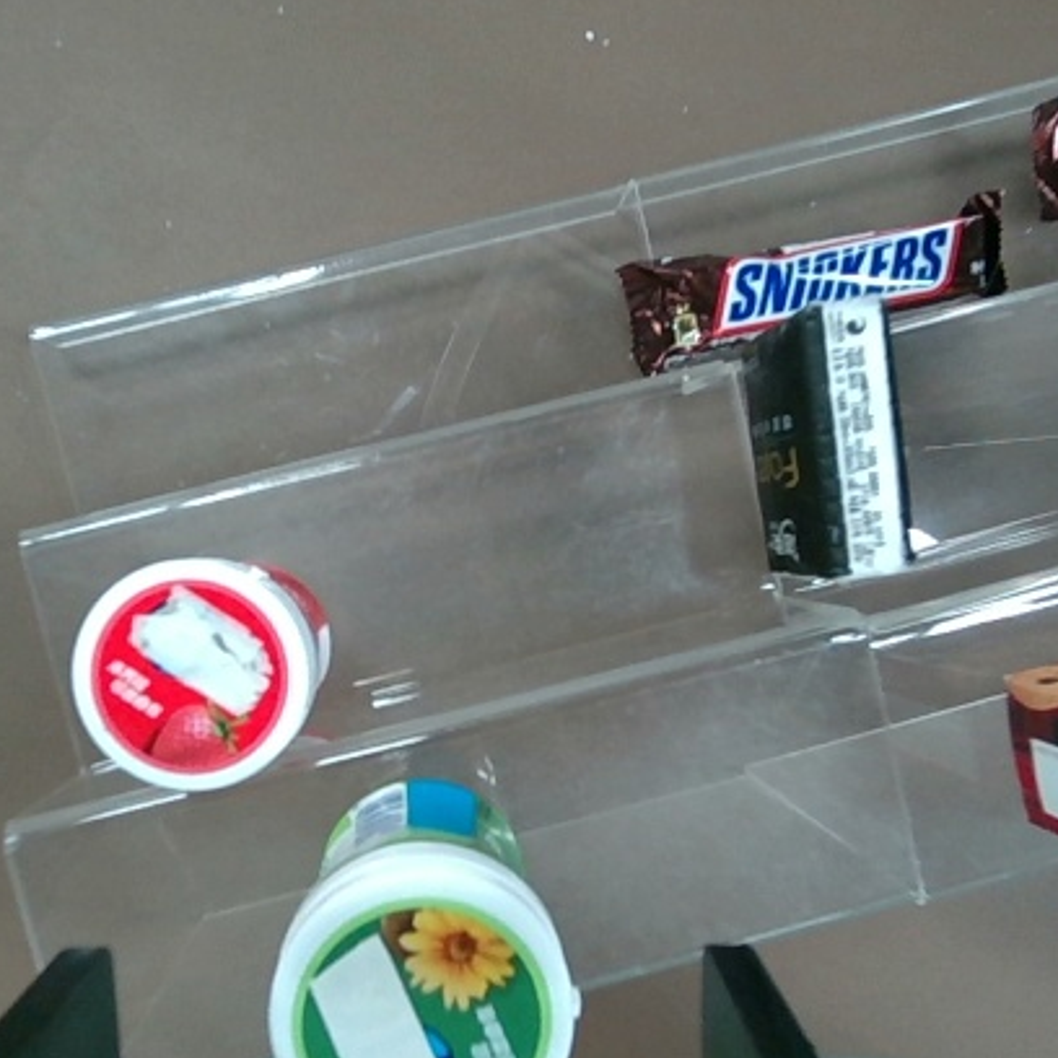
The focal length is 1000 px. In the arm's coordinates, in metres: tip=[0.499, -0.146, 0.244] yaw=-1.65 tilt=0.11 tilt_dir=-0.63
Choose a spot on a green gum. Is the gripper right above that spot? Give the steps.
Green gum: pixel (423, 994)
Where the gripper would land: (414, 915)
Offset right in the picture ≈ 0.001 m
Offset up in the picture ≈ -0.014 m
Picture right, in the arm's axes = (cos(yaw), sin(yaw)) = (cos(-1.65), sin(-1.65)) = (-0.079, -0.997)
Picture up, in the arm's axes = (-sin(yaw), cos(yaw)) = (0.997, -0.079)
Move = offset right × picture right + offset up × picture up = 0.001 × (-0.079, -0.997) + (-0.014) × (0.997, -0.079) = (-0.014, 0.000) m
New position = tip + move = (0.499, -0.146) + (-0.014, 0.000) = (0.485, -0.146) m
Distance to move = √((-0.014)² + 0.000²) = 0.014 m
Lined up (within 0.02 m)? 0.014 < 0.02, so yes
